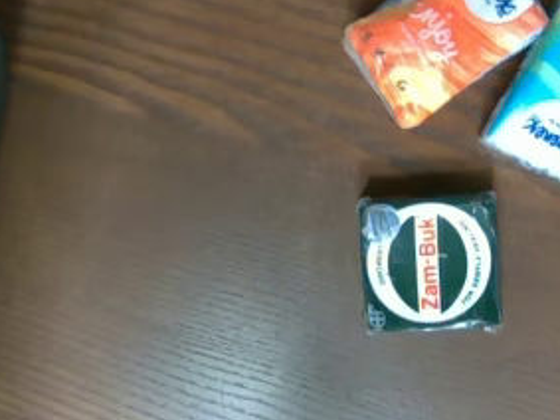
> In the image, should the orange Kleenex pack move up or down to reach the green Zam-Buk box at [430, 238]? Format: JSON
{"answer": "down"}
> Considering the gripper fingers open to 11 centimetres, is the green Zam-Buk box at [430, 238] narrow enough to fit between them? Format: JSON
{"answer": true}
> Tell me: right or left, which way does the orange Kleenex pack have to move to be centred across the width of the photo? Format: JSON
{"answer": "left"}
